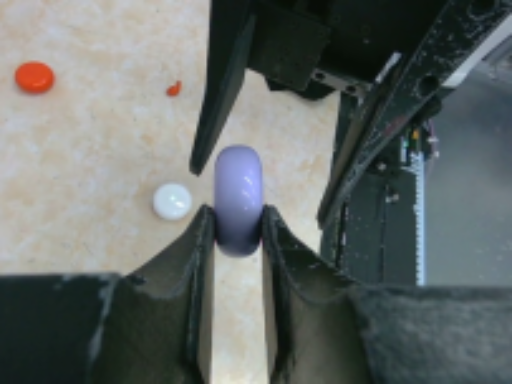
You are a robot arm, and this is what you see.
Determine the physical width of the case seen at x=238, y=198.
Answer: 19 mm
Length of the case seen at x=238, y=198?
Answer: 46 mm
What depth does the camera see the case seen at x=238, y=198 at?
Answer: 132 mm
